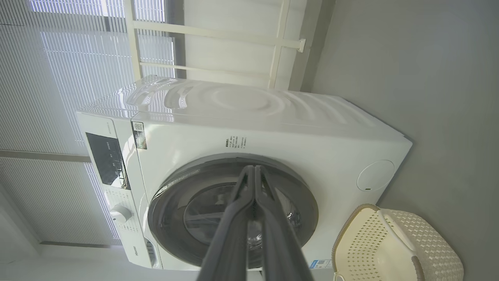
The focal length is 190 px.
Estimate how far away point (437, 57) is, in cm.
42.3
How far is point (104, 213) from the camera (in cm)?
172.5
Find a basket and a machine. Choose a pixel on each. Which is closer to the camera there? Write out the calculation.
Basket: at (390, 246), depth ≈ 52.3 cm
Machine: at (273, 129), depth ≈ 43.6 cm
Comparison: 43.6 < 52.3
Answer: machine
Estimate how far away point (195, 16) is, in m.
1.027
